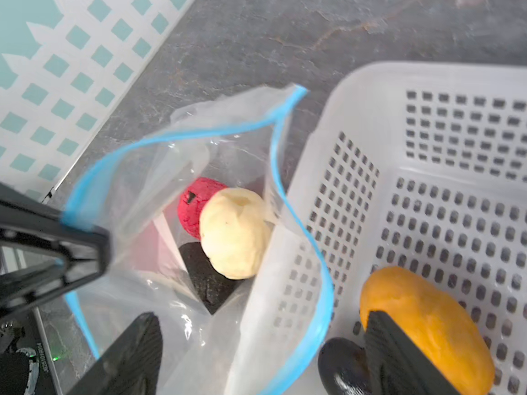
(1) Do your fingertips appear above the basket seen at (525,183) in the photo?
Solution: no
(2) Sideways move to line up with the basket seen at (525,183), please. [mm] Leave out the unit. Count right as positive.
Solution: 204
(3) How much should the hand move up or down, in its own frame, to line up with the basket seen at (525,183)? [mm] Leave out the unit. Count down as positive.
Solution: 34
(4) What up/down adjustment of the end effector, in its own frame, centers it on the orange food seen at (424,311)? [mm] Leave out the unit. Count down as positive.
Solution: 85
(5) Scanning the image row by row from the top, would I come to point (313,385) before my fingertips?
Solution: no
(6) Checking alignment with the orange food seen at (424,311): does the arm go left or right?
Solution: right
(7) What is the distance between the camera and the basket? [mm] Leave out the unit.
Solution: 236
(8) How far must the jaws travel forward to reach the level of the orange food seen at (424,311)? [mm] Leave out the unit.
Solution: 74
